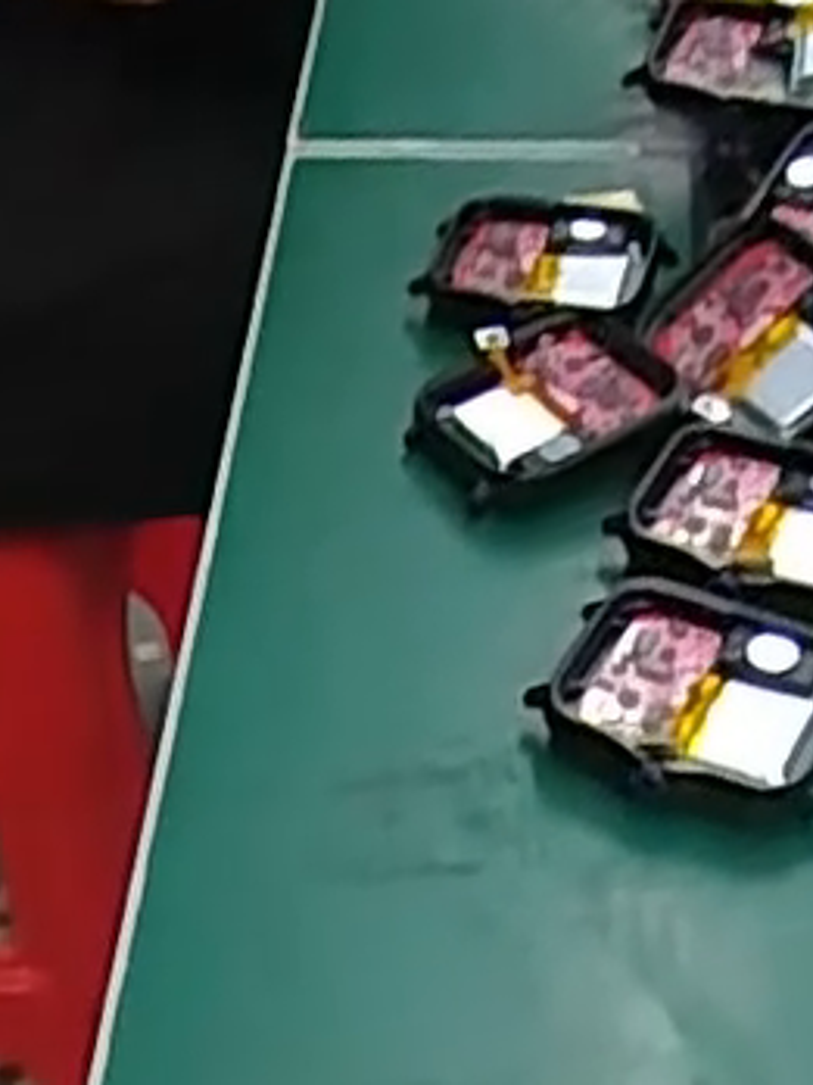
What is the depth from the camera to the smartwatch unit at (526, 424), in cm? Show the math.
Edges: (409, 451), (637, 343)
True size across the line of sight ≈ 4.7 cm
Size in the image = √((637 - 409)² + (451 - 343)²) = 252 px
Focal length ≈ 1990 px
Distance = focal length · true size / size in the image = 1990 · 4.7 / 252 = 37.1 cm
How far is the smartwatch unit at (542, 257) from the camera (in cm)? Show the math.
Edges: (411, 281), (675, 260)
True size across the line of sight ≈ 5.5 cm
Size in the image = √((675 - 411)² + (281 - 260)²) = 265 px
Distance = focal length · true size / size in the image = 1990 · 5.5 / 265 = 41.3 cm
